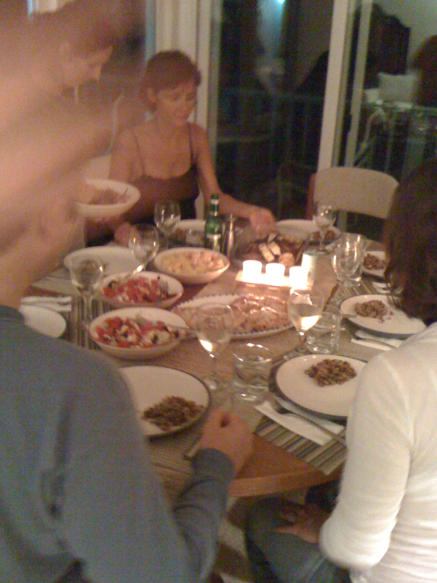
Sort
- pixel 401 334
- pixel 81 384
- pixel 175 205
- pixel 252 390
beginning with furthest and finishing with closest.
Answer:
pixel 175 205 → pixel 401 334 → pixel 252 390 → pixel 81 384

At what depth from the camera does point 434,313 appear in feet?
2.95

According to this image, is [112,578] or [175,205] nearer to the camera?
[112,578]

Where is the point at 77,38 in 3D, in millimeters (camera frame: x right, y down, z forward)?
(-243, -434, 893)

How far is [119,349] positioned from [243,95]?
3.06 metres

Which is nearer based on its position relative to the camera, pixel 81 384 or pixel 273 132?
pixel 81 384

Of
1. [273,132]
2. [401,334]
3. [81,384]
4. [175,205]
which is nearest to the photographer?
[81,384]

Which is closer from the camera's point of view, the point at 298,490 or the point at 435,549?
the point at 435,549

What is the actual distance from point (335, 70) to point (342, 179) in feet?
2.87

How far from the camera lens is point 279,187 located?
13.0 ft

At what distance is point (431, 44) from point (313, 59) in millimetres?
691

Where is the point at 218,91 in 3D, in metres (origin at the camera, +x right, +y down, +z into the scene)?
(0.00, -1.43, 3.72)

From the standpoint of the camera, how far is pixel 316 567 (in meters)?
0.96

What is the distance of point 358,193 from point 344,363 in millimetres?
1697

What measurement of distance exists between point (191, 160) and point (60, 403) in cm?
225

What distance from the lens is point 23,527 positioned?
57 centimetres

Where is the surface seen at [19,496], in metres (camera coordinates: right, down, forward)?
(-0.21, 0.21, 0.54)

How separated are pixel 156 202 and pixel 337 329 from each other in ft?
4.65

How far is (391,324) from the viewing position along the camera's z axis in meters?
1.38

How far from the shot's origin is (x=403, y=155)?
338cm

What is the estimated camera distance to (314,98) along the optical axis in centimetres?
333

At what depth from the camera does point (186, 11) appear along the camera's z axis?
3.39m

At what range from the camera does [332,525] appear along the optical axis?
84 cm
